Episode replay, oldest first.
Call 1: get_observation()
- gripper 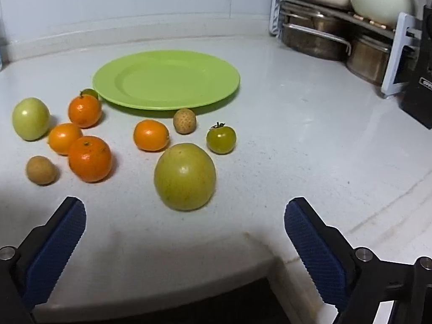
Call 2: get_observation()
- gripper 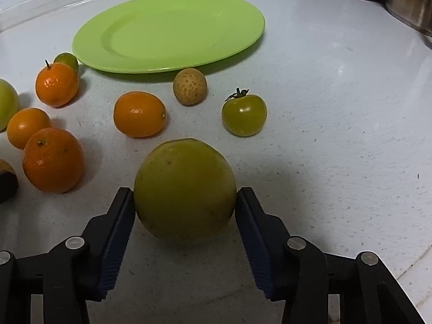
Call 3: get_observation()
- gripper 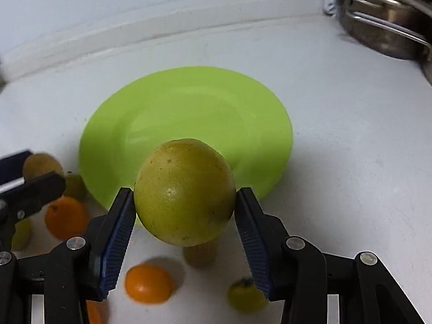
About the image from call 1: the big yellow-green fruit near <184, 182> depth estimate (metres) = 0.18
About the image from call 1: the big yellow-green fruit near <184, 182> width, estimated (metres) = 0.05
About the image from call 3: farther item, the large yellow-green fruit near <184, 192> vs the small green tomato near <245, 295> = small green tomato
